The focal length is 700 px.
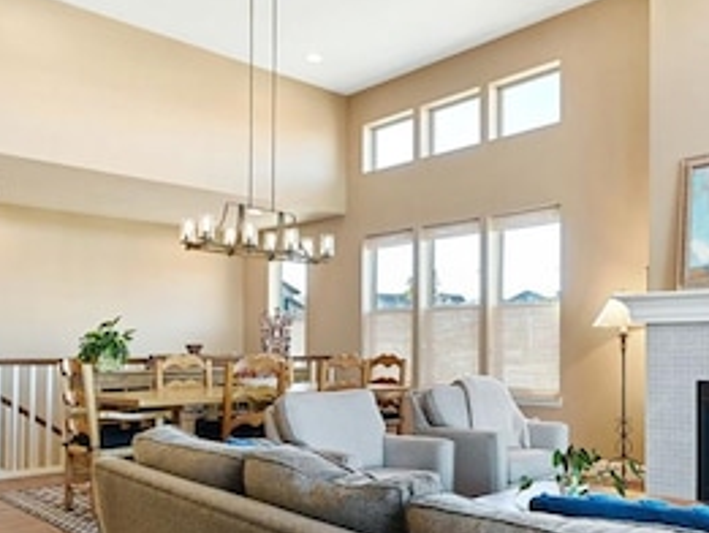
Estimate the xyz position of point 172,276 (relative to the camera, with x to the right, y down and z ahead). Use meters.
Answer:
(-2.28, 0.20, 9.88)

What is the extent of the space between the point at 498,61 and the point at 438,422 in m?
3.82

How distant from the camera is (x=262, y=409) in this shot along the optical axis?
19.3 feet

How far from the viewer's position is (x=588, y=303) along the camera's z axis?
224 inches

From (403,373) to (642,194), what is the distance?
287 cm

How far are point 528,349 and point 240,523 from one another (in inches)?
193

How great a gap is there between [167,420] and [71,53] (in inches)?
127

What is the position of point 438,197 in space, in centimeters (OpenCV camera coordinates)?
(93, -68, 723)

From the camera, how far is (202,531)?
183 centimetres

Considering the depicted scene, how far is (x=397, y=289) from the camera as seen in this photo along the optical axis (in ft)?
25.6

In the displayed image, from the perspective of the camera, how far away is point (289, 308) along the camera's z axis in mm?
9491

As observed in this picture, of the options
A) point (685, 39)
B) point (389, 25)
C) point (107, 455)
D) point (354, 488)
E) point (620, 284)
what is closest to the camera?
point (354, 488)

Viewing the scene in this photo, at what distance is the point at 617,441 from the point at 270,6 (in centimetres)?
469

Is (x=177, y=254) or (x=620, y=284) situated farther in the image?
(x=177, y=254)

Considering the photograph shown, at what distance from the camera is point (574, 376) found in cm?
574

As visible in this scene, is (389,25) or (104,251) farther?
(104,251)

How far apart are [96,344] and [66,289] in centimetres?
405

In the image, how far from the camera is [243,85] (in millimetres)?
7659

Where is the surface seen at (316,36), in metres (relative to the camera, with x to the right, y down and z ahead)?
(-0.26, -2.08, 6.92)

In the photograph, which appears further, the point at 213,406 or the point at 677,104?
the point at 213,406

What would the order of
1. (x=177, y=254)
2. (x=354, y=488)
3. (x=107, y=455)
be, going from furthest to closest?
1. (x=177, y=254)
2. (x=107, y=455)
3. (x=354, y=488)

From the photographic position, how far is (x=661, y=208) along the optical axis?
464cm

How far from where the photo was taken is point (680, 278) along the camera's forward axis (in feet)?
14.5
